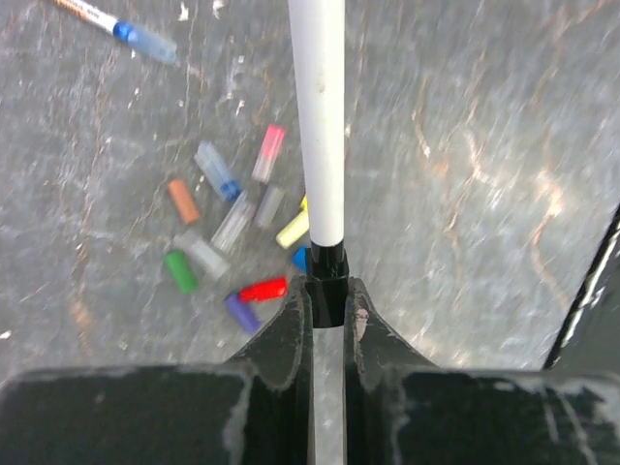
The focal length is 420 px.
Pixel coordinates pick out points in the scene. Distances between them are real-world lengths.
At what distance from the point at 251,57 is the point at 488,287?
0.793ft

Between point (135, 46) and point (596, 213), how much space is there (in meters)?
0.36

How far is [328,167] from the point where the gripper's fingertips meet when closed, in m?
0.06

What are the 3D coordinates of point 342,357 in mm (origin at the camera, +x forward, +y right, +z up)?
(80, 6, -24)

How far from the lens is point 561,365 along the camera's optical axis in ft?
1.00

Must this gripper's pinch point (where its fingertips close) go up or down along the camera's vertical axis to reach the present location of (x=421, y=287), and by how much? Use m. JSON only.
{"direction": "down", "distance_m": 0.022}

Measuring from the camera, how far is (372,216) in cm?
30.5

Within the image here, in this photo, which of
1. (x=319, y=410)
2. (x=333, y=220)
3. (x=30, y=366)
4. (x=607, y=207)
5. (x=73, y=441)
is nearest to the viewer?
(x=73, y=441)

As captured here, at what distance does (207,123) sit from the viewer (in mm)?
306

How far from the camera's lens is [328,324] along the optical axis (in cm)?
10.0

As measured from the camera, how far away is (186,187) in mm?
307

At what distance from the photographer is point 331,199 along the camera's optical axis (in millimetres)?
102

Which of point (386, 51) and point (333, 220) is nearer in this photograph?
point (333, 220)

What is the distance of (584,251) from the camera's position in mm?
301

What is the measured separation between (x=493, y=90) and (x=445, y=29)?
57mm

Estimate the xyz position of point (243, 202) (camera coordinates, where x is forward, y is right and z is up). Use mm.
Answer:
(305, -47, 21)

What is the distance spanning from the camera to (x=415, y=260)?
0.31 metres

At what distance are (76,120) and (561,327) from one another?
1.286ft

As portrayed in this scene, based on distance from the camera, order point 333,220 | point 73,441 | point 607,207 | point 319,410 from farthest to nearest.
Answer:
1. point 607,207
2. point 333,220
3. point 319,410
4. point 73,441

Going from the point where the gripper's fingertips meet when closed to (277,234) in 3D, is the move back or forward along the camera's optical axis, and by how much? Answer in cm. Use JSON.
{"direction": "forward", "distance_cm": 15.9}

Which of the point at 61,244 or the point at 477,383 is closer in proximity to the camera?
the point at 477,383

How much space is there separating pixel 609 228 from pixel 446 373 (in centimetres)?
34.3

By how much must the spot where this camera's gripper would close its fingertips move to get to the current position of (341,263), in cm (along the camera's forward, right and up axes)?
(-2.6, 0.2, 1.0)

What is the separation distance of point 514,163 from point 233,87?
212 mm

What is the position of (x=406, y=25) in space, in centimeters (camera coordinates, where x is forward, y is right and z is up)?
(29.8, 7.0, 14.9)

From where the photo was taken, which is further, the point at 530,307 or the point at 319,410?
the point at 530,307

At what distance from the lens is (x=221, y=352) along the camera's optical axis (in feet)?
1.03
